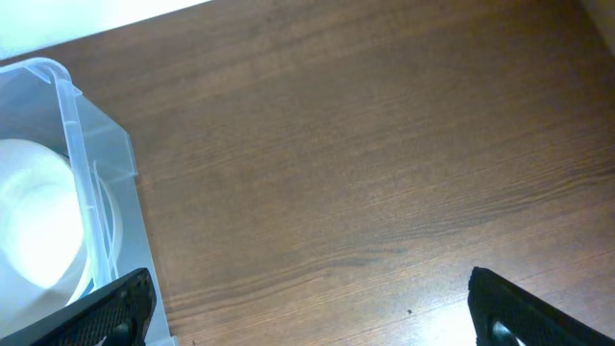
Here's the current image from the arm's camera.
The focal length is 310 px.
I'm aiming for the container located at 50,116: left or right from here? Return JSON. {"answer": "left"}
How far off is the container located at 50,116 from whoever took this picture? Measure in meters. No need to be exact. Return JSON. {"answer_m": 0.34}
